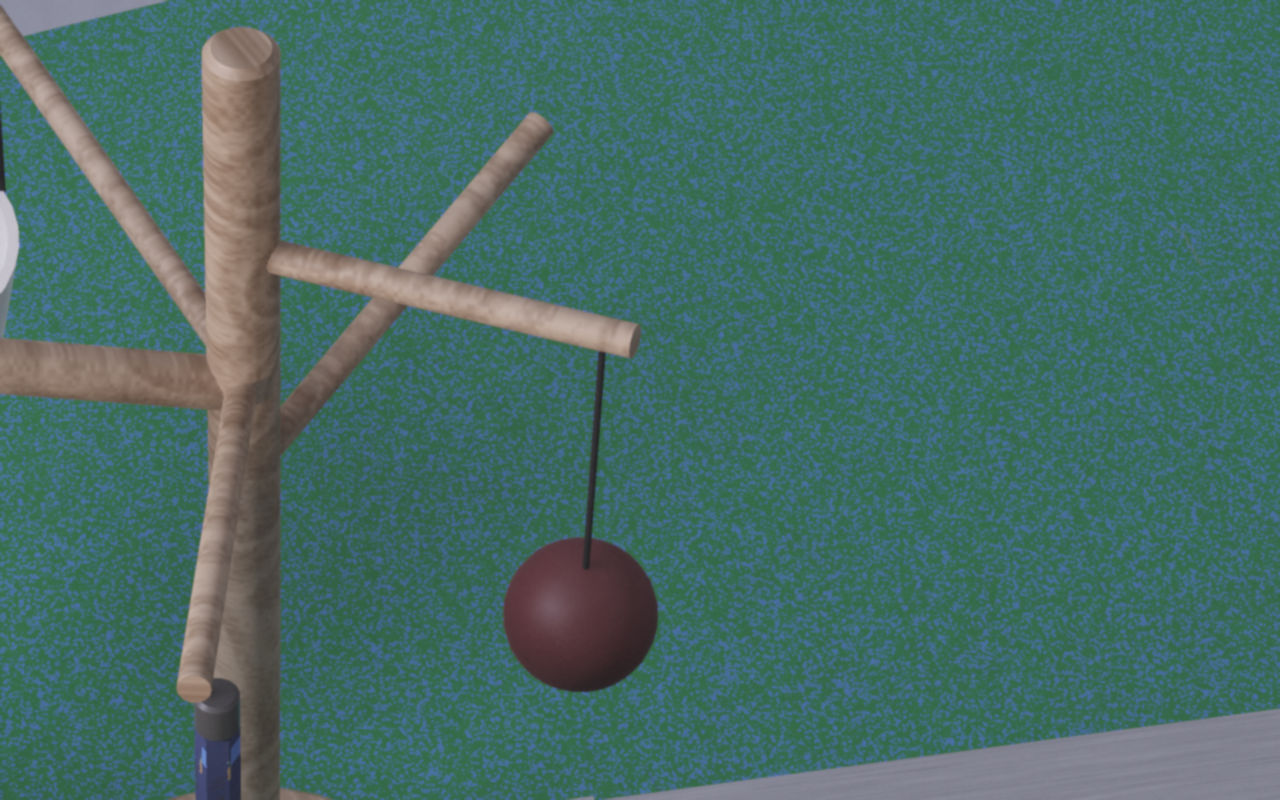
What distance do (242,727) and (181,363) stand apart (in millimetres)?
140

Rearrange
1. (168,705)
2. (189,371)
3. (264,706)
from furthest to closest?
(168,705) → (264,706) → (189,371)

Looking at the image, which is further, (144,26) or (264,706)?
(144,26)

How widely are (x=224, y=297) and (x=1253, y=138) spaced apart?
59.1cm

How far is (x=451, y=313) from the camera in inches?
43.45

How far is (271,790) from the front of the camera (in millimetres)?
1268

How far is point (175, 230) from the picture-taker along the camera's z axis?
5.094 ft

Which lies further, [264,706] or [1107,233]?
[1107,233]

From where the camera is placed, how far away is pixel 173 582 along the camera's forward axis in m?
1.447

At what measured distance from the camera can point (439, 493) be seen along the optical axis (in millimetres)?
1479

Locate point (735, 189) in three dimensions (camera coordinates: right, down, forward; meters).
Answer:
(0.033, -0.073, 1.582)

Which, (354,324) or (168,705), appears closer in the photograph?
(354,324)

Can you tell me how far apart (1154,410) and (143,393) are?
0.484 metres

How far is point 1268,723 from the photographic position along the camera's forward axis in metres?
0.716

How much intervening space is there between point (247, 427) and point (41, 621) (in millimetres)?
321

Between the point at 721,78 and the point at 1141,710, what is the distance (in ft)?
1.014

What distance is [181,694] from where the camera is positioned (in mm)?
1053

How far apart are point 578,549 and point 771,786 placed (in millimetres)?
464

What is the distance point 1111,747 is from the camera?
0.711 metres

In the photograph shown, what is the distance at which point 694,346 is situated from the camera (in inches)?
60.23

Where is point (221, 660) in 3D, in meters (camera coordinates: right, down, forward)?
(-0.112, 0.070, 1.225)

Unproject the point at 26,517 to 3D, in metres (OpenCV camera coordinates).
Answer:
(-0.196, 0.038, 1.462)

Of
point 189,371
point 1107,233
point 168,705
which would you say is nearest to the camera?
point 189,371
